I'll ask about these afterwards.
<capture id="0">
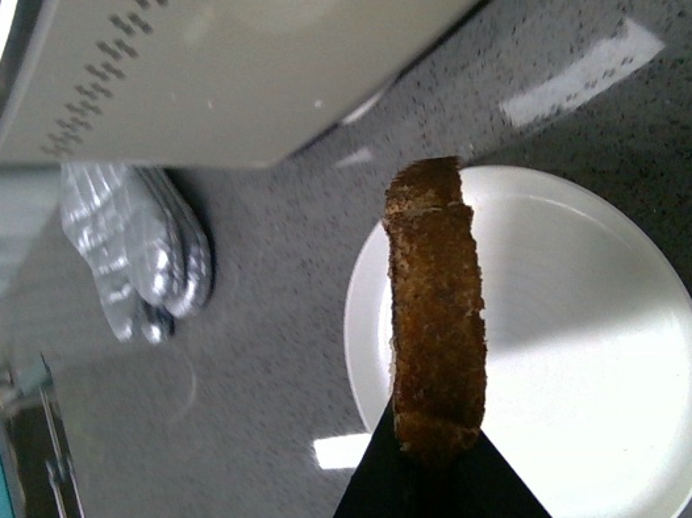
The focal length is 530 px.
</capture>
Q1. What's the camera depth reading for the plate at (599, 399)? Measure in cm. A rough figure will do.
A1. About 22 centimetres

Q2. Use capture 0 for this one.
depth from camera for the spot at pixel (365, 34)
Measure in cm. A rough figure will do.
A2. About 22 centimetres

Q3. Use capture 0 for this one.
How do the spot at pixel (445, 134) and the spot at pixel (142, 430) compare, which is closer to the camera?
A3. The spot at pixel (445, 134)

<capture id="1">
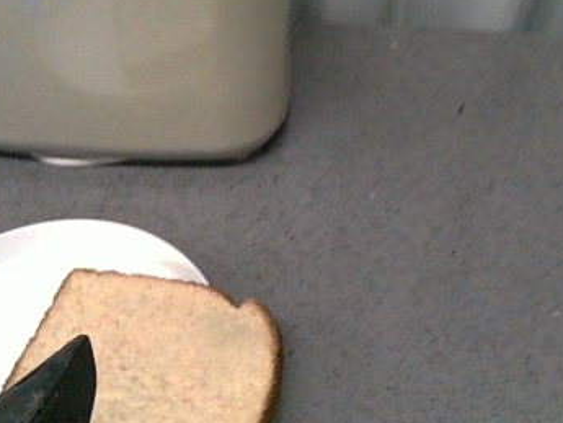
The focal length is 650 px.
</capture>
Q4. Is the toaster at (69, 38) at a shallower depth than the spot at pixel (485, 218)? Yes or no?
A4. Yes

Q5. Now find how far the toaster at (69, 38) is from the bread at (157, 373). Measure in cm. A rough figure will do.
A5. About 19 centimetres

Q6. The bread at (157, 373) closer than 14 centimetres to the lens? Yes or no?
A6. No

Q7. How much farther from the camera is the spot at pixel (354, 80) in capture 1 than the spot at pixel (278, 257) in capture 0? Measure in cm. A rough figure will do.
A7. 14 centimetres

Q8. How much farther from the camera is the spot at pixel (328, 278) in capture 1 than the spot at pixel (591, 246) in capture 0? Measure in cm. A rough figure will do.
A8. 18 centimetres

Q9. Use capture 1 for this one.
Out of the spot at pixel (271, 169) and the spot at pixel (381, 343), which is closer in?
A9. The spot at pixel (381, 343)

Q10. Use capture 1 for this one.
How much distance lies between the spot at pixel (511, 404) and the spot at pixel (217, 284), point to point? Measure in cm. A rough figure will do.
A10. About 18 centimetres

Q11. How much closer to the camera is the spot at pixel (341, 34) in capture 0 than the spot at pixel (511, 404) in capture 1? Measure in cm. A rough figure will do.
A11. 12 centimetres

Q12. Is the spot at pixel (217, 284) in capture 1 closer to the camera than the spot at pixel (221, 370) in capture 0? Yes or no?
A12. Yes

